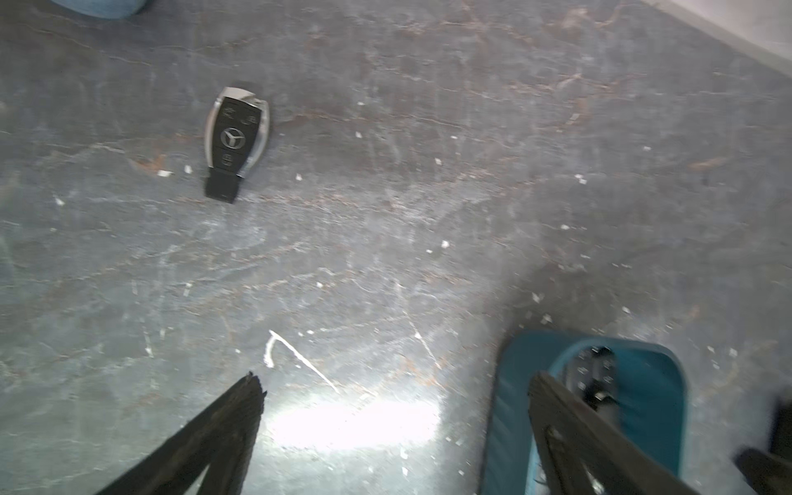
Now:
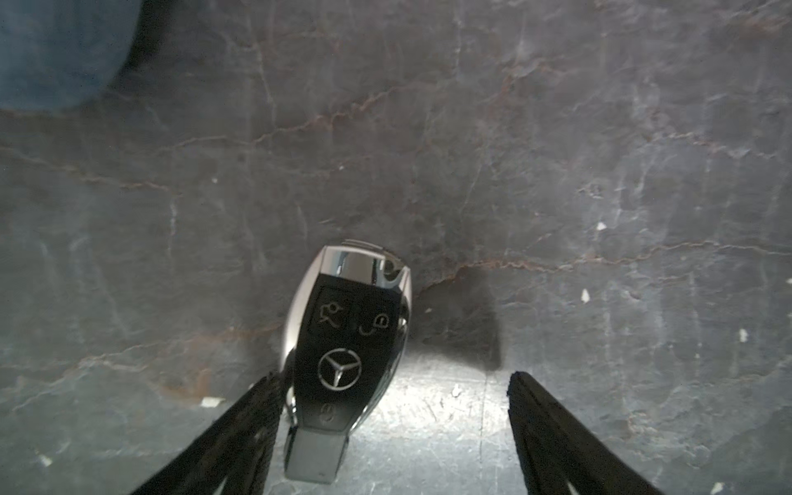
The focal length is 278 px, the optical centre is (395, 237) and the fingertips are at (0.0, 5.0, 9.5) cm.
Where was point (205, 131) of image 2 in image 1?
[172, 43]
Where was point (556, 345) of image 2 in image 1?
[347, 157]
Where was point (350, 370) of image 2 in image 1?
[238, 139]
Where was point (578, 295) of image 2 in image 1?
[354, 134]
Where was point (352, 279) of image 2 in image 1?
[238, 100]
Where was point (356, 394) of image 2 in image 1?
[241, 152]
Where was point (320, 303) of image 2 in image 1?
[223, 107]
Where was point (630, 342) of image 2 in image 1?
[383, 159]
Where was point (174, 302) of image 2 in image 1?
[148, 118]
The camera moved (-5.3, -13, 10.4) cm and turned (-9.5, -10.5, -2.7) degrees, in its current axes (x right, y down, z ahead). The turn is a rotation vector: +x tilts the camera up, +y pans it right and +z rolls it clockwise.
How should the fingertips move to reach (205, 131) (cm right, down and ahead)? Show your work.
In image 1: (172, 43)
Lens distortion: small, but non-square pixels can throw off triangulation
Estimated depth ~ 8.1 cm
Right of the camera ~ -5.5 cm
Down from the camera ~ -2.9 cm
Offset = (right, down, depth) - fingertips = (-5.5, -2.9, 8.1) - (0.0, 5.0, 9.5) = (-5.5, -7.9, -1.4) cm
Between the fingers? no
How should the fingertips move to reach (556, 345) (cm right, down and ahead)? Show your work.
In image 1: (347, 157)
Lens distortion: small
With the camera's turn undone = (347, 157) rotated by (9.5, 10.5, 2.7) degrees = (402, 104)
Parallax in y = 104 - 345 = -241 px
Pixels from centre = 104 - 237 = -133 px
Depth = (focal length * move down - pixels from centre * move ahead) / parallax = (278 * (-13) - (-133) * 10.4) / (-241) = (-3614 - (-1383.2)) / (-241) = -2230.8 / (-241) = 9.3 cm
Right of the camera ~ 5.4 cm
Down from the camera ~ 3.4 cm
Offset = (right, down, depth) - fingertips = (5.4, 3.4, 9.3) - (0.0, 5.0, 9.5) = (5.4, -1.6, -0.2) cm
Between the fingers? no
